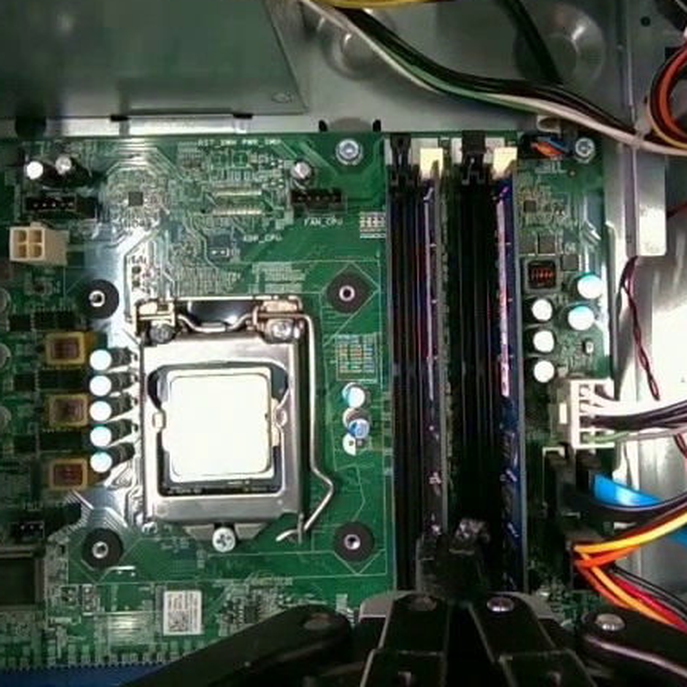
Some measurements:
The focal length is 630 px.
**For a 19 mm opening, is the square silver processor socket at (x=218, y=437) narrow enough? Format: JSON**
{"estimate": false}

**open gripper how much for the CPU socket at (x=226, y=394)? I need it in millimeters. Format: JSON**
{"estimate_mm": 50}

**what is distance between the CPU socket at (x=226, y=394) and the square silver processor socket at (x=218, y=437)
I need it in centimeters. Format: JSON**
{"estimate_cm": 1.3}

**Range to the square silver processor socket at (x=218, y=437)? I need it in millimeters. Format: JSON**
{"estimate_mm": 183}

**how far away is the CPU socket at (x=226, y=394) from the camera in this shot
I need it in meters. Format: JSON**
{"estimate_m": 0.184}

